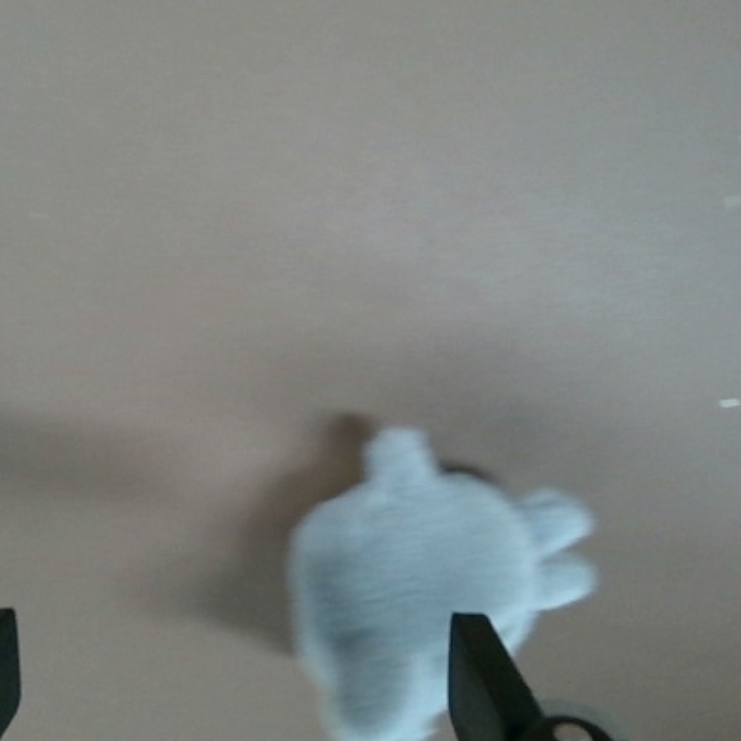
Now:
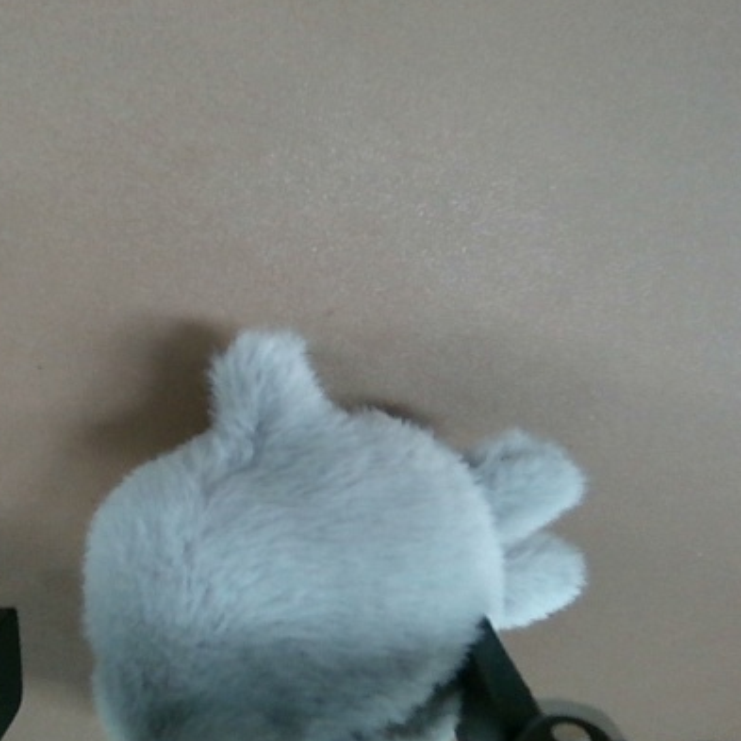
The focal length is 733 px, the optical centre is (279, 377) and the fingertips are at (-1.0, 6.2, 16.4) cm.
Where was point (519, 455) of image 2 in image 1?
[550, 504]
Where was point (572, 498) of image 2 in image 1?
[585, 531]
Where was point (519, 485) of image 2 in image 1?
[550, 522]
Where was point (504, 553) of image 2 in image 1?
[534, 558]
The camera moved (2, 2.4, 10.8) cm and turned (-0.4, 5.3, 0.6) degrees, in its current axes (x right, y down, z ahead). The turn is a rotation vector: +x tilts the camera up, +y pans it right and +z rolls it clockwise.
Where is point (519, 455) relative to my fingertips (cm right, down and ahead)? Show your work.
In image 1: (550, 504)
Lens distortion: small
Without the rotation = (550, 504) rotated by (0.4, -5.3, -0.6) degrees = (476, 493)
Disparity in x = 476 - 519 = -43 px
Pixels from centre = 476 - 279 = 197 px
Depth = (focal length × move right - pixels from centre × move ahead) / disparity = (733 × 2 - 197 × 10.8) / (-43) = (1466 - 2127.6) / (-43) = -661.6 / (-43) = 15.4 cm
Right of the camera = (x - centre x) × depth / focal length = (519 - 279) × 15.4 / 733 = 5.0 cm
Down from the camera = (y - centre y) × depth / focal length = (455 - 377) × 15.4 / 733 = 1.6 cm
From the fingertips = (right, down, depth) - fingertips = (5.0, 1.6, 15.4) - (-1.0, 6.2, 16.4) = (6.0, -4.6, -1.0) cm
If I closed now, would that point be between the fingertips? no
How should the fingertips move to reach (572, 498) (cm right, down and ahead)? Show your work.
In image 1: (585, 531)
Lens distortion: small
Without the rotation = (585, 531) rotated by (0.4, -5.3, -0.6) degrees = (509, 518)
Disparity in x = 509 - 572 = -63 px
Pixels from centre = 509 - 279 = 230 px
Depth = (focal length × move right - pixels from centre × move ahead) / disparity = (733 × 2 - 230 × 10.8) / (-63) = (1466 - 2484) / (-63) = -1018 / (-63) = 16.2 cm
Right of the camera = (x - centre x) × depth / focal length = (572 - 279) × 16.2 / 733 = 6.5 cm
Down from the camera = (y - centre y) × depth / focal length = (498 - 377) × 16.2 / 733 = 2.7 cm
From the fingertips = (right, down, depth) - fingertips = (6.5, 2.7, 16.2) - (-1.0, 6.2, 16.4) = (7.5, -3.5, -0.2) cm
If I closed now, would that point be between the fingertips? no
